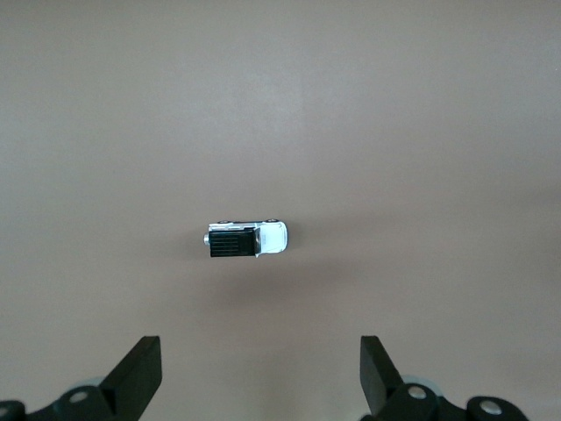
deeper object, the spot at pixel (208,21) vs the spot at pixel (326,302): spot at pixel (326,302)
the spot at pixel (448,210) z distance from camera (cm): 58
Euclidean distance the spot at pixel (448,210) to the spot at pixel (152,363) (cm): 55
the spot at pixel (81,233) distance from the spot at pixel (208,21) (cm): 40
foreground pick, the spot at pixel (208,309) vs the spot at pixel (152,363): spot at pixel (152,363)
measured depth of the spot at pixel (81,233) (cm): 57
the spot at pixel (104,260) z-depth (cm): 58
